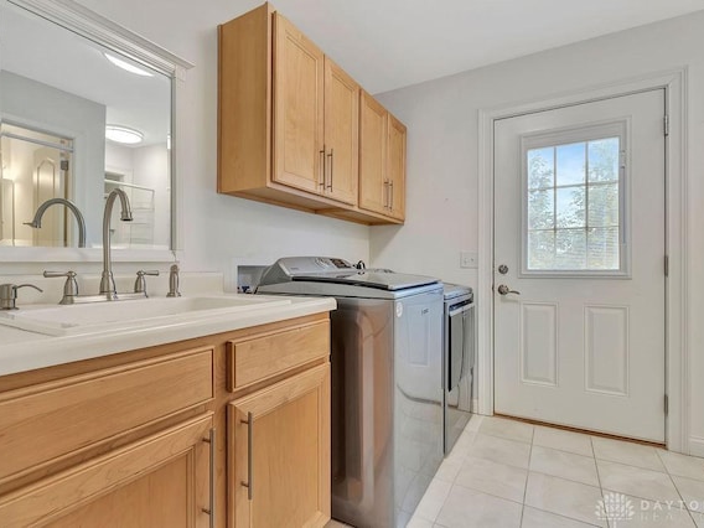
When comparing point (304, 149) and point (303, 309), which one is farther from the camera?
point (304, 149)

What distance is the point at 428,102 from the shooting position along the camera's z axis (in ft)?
8.97

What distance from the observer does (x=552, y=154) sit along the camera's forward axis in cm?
237

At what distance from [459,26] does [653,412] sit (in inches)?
96.7

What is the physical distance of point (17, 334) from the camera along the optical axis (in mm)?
671

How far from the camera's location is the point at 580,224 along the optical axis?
2.28 m

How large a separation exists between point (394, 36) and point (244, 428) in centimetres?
222

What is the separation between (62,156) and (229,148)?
2.01 ft

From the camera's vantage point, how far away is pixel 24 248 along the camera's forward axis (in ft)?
3.45

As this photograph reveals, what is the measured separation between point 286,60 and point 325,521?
1803 millimetres

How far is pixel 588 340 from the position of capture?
2.27m

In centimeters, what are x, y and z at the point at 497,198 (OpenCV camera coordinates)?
(99, -44, 252)

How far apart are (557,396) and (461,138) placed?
183cm

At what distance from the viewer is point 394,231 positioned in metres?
2.88

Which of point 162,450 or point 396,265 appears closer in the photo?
point 162,450

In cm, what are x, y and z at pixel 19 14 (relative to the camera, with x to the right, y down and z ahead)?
(-98, -74, 106)

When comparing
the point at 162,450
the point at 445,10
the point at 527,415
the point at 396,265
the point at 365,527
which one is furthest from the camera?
the point at 396,265

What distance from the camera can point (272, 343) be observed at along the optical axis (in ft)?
3.46

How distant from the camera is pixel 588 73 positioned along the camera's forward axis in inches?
89.1

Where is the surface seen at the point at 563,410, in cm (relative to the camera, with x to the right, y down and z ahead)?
(133, 92, 232)

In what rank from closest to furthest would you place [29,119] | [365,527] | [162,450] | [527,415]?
[162,450], [29,119], [365,527], [527,415]

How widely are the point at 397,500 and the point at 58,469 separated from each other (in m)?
1.17

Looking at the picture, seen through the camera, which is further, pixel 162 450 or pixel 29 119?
pixel 29 119
